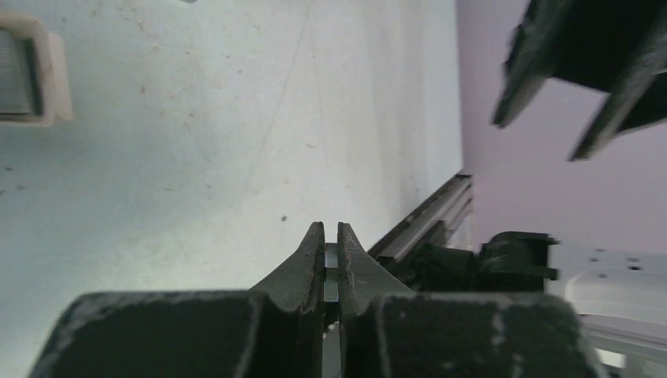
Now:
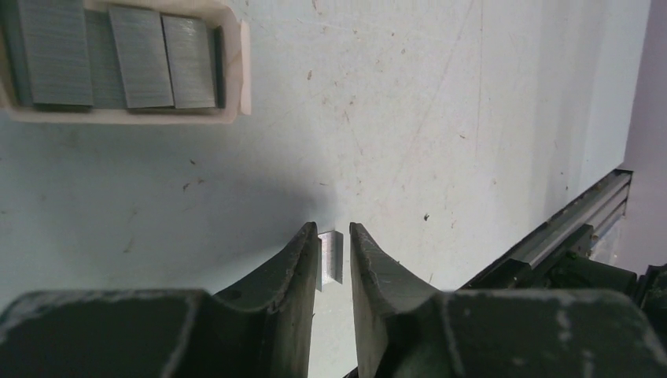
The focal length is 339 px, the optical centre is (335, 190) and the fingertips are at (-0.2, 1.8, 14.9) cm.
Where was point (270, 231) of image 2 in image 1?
[113, 237]
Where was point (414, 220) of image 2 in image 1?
[272, 222]
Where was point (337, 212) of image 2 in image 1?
[189, 216]
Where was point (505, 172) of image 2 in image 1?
[356, 177]
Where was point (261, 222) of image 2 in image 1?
[101, 228]
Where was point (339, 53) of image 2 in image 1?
[173, 71]
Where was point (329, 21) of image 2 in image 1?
[159, 42]
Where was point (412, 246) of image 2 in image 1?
[273, 246]
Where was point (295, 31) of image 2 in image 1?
[122, 49]
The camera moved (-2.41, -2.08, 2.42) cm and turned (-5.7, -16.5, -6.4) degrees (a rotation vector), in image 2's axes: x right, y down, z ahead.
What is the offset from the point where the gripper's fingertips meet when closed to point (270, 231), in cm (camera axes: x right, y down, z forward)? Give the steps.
Match in image 1: (113, 237)
Lens distortion: small
With the camera's turn undone = (113, 237) rotated by (5.7, 16.5, 6.4) degrees = (232, 182)
Disparity in y = 182 - 231 = -49 px
Pixels from centre = 182 - 190 = -8 px
Depth = (focal length * move down - pixels from centre * move ahead) / disparity = (339 * (-2.08) - (-8) * 2.42) / (-49) = (-705.12 - (-19.36)) / (-49) = -685.76 / (-49) = 14.0 cm
Right of the camera = (x - centre x) * depth / focal length = (270 - 335) * 14.0 / 339 = -2.7 cm
Down from the camera = (y - centre y) * depth / focal length = (231 - 190) * 14.0 / 339 = 1.7 cm
Offset = (right, down, depth) - fingertips = (-2.7, 1.7, 14.0) - (-0.2, 1.8, 14.9) = (-2.5, -0.1, -0.9) cm
Between the fingers? maybe
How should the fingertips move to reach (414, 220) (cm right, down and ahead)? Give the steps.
Match in image 1: (272, 222)
Lens distortion: small
With the camera's turn undone = (272, 222) rotated by (5.7, 16.5, 6.4) degrees = (369, 186)
Disparity in x = 369 - 414 = -45 px
Pixels from centre = 369 - 335 = 34 px
Depth = (focal length * move right - pixels from centre * move ahead) / disparity = (339 * (-2.41) - 34 * 2.42) / (-45) = (-816.99 - 82.28) / (-45) = -899.27 / (-45) = 20.0 cm
Right of the camera = (x - centre x) * depth / focal length = (414 - 335) * 20.0 / 339 = 4.7 cm
Down from the camera = (y - centre y) * depth / focal length = (220 - 190) * 20.0 / 339 = 1.8 cm
Offset = (right, down, depth) - fingertips = (4.7, 1.8, 20.0) - (-0.2, 1.8, 14.9) = (4.9, 0.0, 5.1) cm
Between the fingers? no
